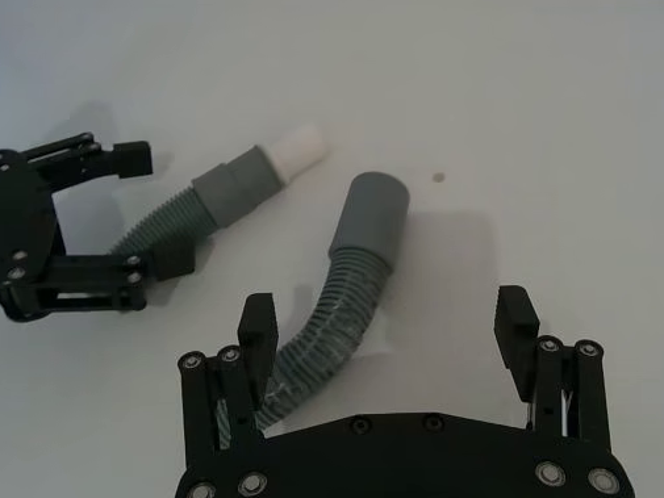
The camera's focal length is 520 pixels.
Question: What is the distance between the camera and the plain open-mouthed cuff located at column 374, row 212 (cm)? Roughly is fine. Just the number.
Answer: 21

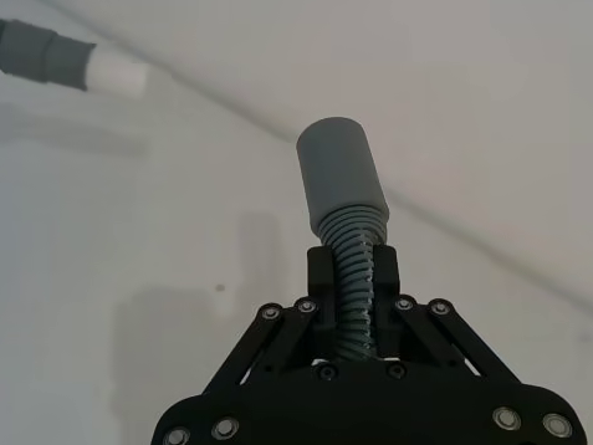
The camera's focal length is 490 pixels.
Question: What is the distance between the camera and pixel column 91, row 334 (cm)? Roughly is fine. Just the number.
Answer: 24

